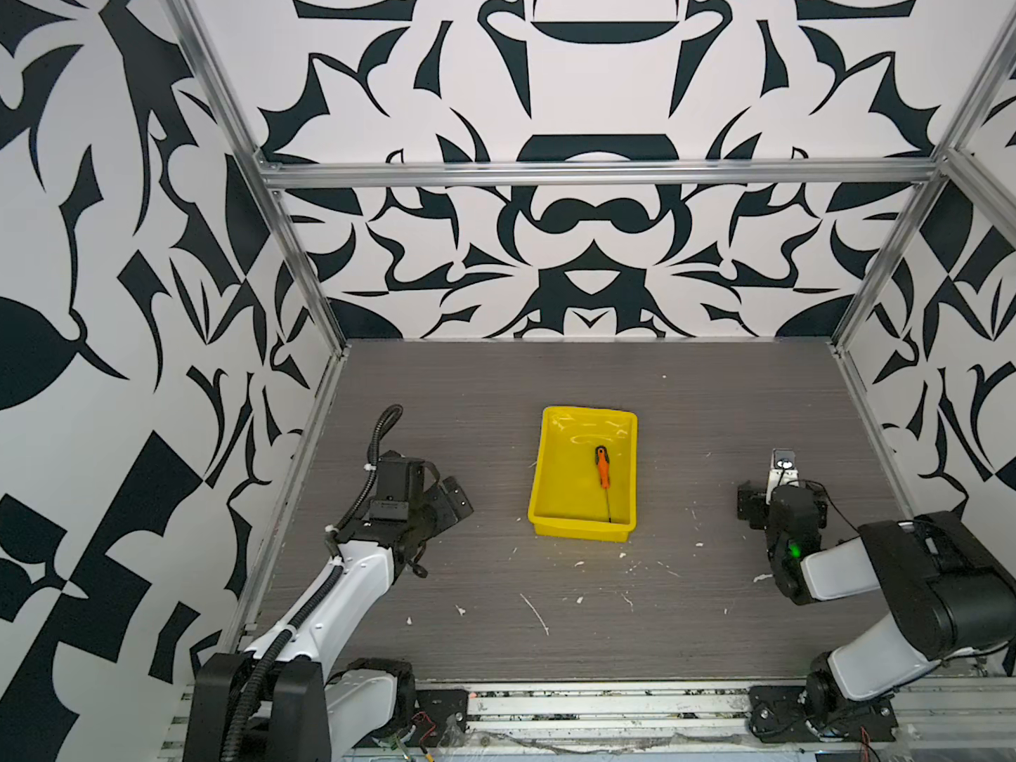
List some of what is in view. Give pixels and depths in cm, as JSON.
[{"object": "orange and black screwdriver", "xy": [601, 456], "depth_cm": 100.9}, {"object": "yellow plastic bin", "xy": [567, 501], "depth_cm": 98.9}, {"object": "aluminium corner frame post", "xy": [301, 266], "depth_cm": 109.4}, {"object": "aluminium right corner post", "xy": [916, 210], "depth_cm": 99.6}, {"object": "aluminium base rail", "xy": [949, 713], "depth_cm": 76.6}]
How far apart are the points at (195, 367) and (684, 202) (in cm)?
88.3
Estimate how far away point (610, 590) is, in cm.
87.2
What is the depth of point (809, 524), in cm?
73.5
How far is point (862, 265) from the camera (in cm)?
113.4
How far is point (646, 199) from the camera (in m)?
1.02
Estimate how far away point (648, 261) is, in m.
1.12
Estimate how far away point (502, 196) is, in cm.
101.0
